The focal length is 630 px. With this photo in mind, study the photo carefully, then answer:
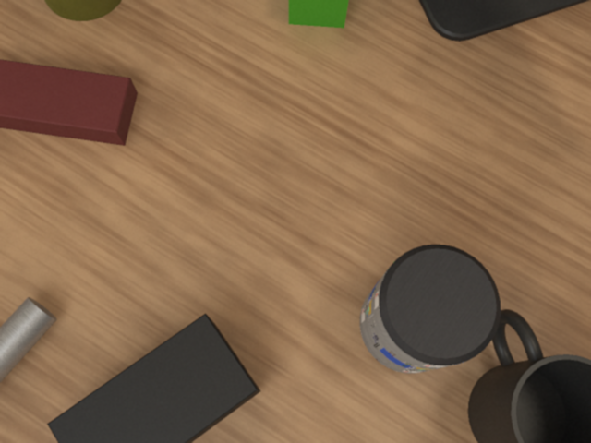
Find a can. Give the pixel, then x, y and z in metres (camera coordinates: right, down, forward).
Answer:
(430,310), at (0.081, 0.053, 0.374)

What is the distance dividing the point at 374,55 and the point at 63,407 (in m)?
0.378

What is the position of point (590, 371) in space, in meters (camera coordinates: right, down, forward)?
(0.186, 0.094, 0.395)

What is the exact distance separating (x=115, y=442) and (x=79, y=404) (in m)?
0.034

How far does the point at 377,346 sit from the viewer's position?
42.9 cm

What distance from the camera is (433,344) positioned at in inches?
14.52

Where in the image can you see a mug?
[541, 397]

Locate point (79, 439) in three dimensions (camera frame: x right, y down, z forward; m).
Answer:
(-0.137, 0.138, 0.398)

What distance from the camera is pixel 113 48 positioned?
1.782ft

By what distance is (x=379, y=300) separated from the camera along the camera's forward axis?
380 mm

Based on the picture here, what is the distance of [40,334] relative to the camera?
1.508ft

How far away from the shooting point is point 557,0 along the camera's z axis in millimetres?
552

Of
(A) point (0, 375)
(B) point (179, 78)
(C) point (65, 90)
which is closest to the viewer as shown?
(A) point (0, 375)

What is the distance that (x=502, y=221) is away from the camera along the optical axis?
50.6cm

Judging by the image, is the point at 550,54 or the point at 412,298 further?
the point at 550,54

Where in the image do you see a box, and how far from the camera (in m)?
[163, 393], 0.406 m

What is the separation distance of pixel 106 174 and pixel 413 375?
289mm

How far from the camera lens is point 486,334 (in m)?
0.371

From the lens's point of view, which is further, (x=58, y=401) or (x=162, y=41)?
(x=162, y=41)
